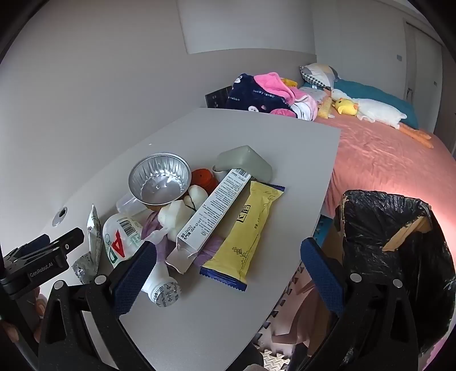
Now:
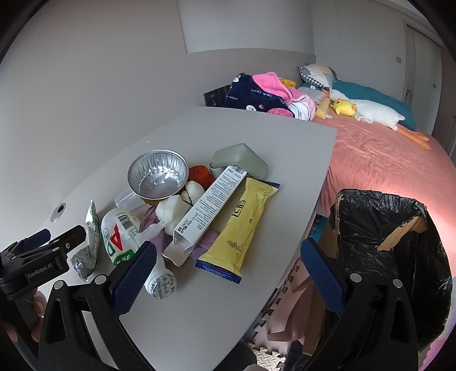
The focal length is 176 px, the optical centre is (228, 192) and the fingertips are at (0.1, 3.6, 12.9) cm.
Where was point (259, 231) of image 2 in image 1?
[264, 236]
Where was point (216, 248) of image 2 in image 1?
[221, 255]
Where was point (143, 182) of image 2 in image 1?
[144, 187]
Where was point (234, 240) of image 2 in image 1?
[240, 246]
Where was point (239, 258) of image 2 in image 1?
[244, 265]
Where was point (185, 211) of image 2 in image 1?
[188, 216]
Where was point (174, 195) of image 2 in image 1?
[177, 200]
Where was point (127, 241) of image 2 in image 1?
[129, 247]
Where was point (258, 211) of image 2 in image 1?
[263, 216]
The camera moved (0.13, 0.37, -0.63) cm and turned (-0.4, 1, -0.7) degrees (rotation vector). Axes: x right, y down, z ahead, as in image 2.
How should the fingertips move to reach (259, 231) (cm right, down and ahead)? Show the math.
Same point in image 1: (264, 236)
Lens distortion: small
Without the rotation = (264, 236) rotated by (0.4, -1, 0.7) degrees = (260, 235)
Parallax in y = 235 - 231 = 4 px, too small to triangulate
Estimated depth ~ 20.9 cm
Right of the camera ~ 3.8 cm
Down from the camera ~ 4.8 cm
Offset = (right, down, depth) - fingertips = (3.8, 4.8, 20.9) - (0.1, 3.6, 12.9) = (3.7, 1.2, 8.0) cm
Between the fingers? no
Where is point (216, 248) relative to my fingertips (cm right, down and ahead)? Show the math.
Same point in image 1: (221, 255)
Lens distortion: small
Without the rotation = (221, 255) rotated by (0.4, -1, 0.7) degrees = (217, 254)
Parallax in y = 254 - 248 = 6 px, too small to triangulate
Estimated depth ~ 16.6 cm
Right of the camera ~ -1.2 cm
Down from the camera ~ 5.5 cm
Offset = (right, down, depth) - fingertips = (-1.2, 5.5, 16.6) - (0.1, 3.6, 12.9) = (-1.3, 1.9, 3.7) cm
Between the fingers? no
